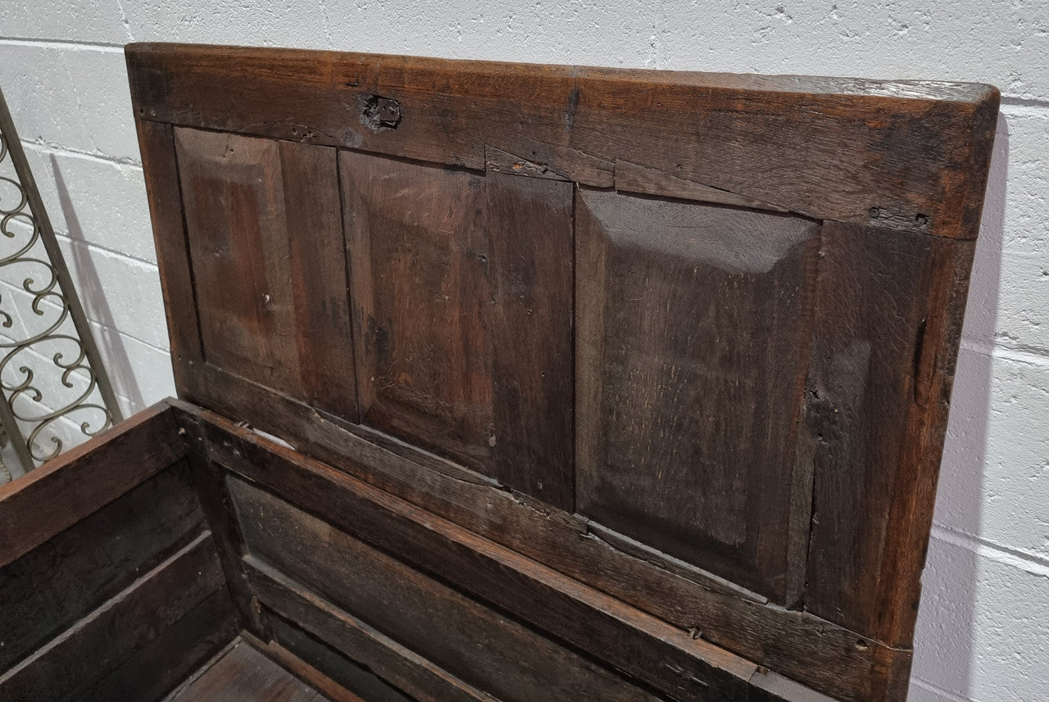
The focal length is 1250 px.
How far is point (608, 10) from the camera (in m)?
1.383
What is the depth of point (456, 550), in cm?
161.5
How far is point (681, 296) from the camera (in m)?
1.296
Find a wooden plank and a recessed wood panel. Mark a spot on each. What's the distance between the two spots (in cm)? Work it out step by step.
Wooden plank: at (611, 126), depth ~ 127.5 cm
Recessed wood panel: at (692, 378), depth ~ 132.0 cm
Gap across the image ~ 27.2 cm
Depth gap = 132.0 - 127.5 = 4.5 cm
Straight-line distance = sqrt(gap across the image**2 + depth gap**2) = sqrt(27.2**2 + 4.5**2) = 27.6 cm
